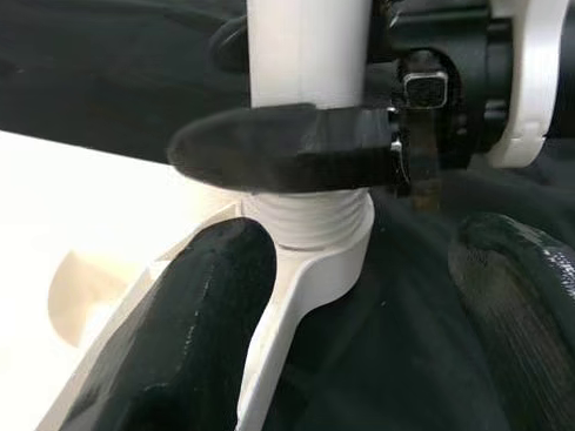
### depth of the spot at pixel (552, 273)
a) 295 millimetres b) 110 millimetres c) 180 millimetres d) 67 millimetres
d) 67 millimetres

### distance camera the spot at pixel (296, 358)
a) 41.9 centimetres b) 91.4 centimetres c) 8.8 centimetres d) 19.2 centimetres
d) 19.2 centimetres

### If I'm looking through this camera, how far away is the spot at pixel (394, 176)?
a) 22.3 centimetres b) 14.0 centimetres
b) 14.0 centimetres

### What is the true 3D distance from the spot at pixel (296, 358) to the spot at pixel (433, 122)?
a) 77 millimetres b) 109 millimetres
b) 109 millimetres

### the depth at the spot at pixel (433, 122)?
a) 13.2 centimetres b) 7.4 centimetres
a) 13.2 centimetres

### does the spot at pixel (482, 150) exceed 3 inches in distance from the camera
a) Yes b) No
a) Yes

